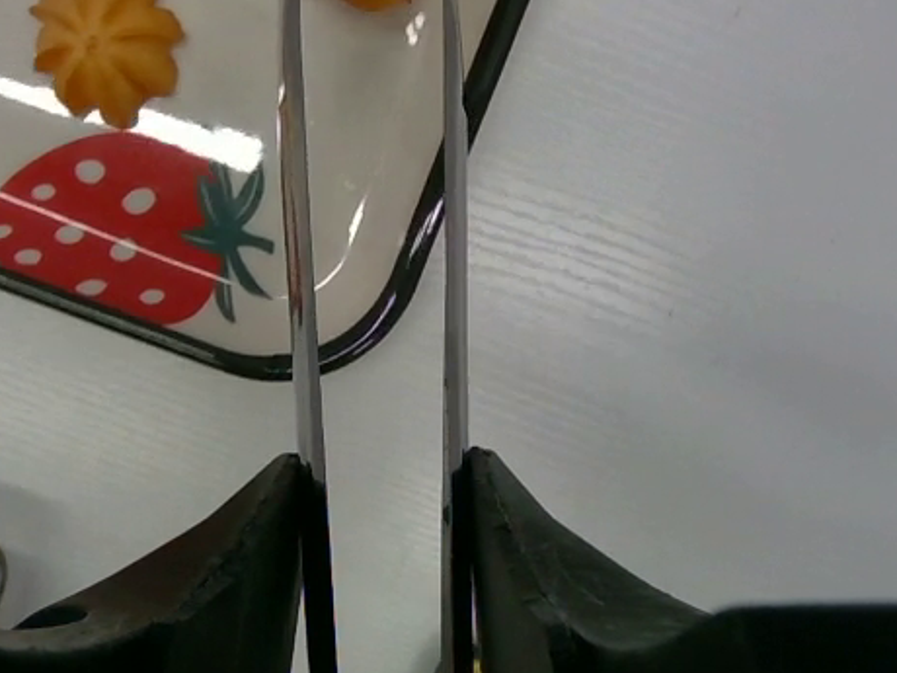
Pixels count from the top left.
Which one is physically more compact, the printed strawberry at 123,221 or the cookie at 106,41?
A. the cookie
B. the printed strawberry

A.

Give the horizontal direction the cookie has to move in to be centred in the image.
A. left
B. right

B.

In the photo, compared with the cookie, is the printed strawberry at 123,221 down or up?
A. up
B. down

B.

